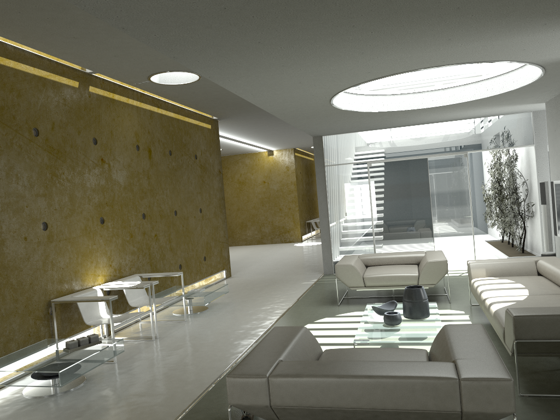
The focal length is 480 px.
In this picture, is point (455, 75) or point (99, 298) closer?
point (99, 298)

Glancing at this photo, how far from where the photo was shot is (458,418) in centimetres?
243

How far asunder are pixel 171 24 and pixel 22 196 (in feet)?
9.16

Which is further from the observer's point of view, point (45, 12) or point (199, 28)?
point (45, 12)

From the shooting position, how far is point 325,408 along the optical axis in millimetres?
2555

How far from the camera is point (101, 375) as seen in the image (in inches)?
181

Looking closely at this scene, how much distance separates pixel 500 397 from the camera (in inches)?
91.4

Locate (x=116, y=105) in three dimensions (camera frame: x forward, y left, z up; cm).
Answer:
(662, 223, 142)

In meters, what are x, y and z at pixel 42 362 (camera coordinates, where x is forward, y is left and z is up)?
(4.15, 2.03, -1.31)

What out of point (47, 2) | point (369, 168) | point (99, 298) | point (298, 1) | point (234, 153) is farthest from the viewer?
point (234, 153)

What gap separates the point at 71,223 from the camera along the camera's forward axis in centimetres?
556

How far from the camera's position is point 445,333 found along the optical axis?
316 cm

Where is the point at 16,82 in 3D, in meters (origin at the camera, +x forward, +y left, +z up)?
(4.92, 2.67, 1.29)

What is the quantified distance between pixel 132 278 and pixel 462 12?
4937 mm

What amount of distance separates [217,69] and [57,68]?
2403mm

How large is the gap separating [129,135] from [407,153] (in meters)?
4.98

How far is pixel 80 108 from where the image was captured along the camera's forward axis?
19.3ft

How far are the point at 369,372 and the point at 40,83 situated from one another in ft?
15.3

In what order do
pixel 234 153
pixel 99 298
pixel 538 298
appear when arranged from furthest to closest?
pixel 234 153 > pixel 99 298 > pixel 538 298

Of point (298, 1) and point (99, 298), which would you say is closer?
point (298, 1)

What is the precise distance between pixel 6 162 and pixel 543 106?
7.83 meters

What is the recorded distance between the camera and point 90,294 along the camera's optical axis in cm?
548

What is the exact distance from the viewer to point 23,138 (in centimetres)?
496
